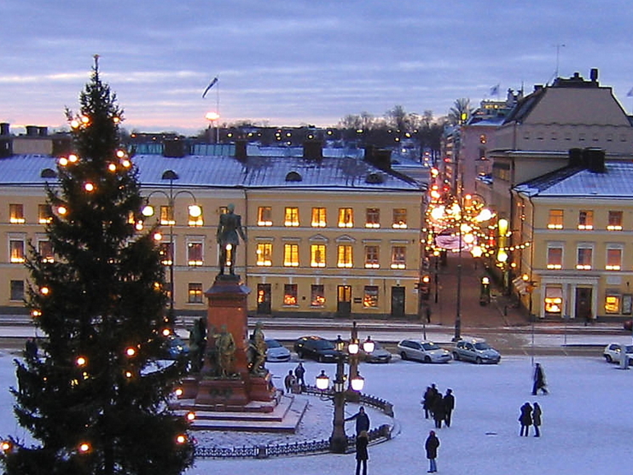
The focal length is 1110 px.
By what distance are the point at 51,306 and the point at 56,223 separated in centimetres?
166

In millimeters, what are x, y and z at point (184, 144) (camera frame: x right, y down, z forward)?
(-8976, -6294, 76501)

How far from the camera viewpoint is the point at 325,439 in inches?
1290

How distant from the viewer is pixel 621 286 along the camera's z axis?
68.1 meters

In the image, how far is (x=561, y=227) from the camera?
225ft

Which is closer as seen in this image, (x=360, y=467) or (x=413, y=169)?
(x=360, y=467)

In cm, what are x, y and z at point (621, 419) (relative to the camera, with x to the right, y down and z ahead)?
(1020, 609, 3636)

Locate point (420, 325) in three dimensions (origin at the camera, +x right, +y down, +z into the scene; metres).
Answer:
(6.03, 5.11, 63.96)

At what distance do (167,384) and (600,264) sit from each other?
50.2 metres

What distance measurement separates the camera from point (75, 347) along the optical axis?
870 inches

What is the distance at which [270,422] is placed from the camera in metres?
34.4

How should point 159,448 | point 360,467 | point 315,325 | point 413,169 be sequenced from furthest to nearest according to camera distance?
1. point 413,169
2. point 315,325
3. point 360,467
4. point 159,448

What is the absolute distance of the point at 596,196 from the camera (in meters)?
68.4

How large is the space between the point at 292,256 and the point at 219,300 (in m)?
31.7

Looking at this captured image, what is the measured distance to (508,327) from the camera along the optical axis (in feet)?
210

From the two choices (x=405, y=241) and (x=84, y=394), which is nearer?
(x=84, y=394)

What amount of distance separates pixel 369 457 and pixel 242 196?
39.6 m

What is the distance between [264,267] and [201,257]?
157 inches

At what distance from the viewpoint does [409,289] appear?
6819 centimetres

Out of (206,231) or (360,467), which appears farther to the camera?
(206,231)

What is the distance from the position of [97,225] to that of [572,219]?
5028cm

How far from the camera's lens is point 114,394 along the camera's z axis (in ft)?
72.0

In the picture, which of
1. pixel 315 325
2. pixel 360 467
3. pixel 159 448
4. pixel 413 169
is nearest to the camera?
pixel 159 448
